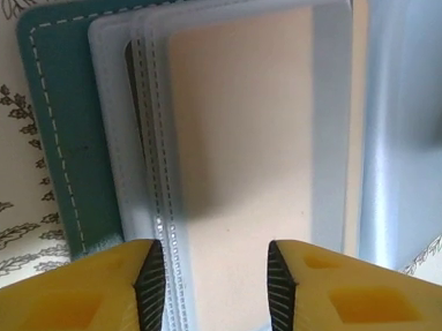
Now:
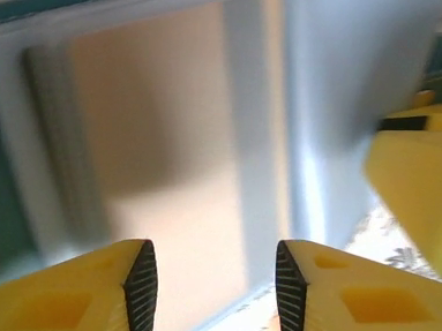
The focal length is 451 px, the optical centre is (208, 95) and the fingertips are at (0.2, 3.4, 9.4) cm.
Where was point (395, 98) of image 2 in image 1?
out of view
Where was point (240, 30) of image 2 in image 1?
[327, 36]
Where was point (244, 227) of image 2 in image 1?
[311, 234]
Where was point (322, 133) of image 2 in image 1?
[399, 145]
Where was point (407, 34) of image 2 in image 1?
out of view
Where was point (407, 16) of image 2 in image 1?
out of view
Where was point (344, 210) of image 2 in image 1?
[416, 227]
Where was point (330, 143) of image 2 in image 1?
[406, 156]
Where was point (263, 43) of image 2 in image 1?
[348, 50]
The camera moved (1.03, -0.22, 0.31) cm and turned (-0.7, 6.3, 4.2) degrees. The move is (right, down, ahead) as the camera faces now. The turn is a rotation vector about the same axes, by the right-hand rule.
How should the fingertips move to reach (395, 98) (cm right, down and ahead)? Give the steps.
In image 1: out of view, so can't triangulate
Depth by eye ≈ 15.4 cm
Right of the camera = (x − centre x) × depth ÷ focal length = (395 − 208) × 15.4 ÷ 451 = 6.4 cm
Down from the camera = (y − centre y) × depth ÷ focal length = (98 − 95) × 15.4 ÷ 451 = 0.1 cm
From the fingertips = (right, down, depth) − fingertips = (6.4, 0.1, 15.4) − (0.2, 3.4, 9.4) = (6.2, -3.3, 6.0) cm
Between the fingers? no
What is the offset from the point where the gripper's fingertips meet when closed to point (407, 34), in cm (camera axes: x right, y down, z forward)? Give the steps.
In image 1: out of view, so can't triangulate
Depth by eye ≈ 15.0 cm
Right of the camera = (x − centre x) × depth ÷ focal length = (407 − 208) × 15.0 ÷ 451 = 6.6 cm
Down from the camera = (y − centre y) × depth ÷ focal length = (34 − 95) × 15.0 ÷ 451 = -2.0 cm
From the fingertips = (right, down, depth) − fingertips = (6.6, -2.0, 15.0) − (0.2, 3.4, 9.4) = (6.4, -5.4, 5.6) cm
Between the fingers? no
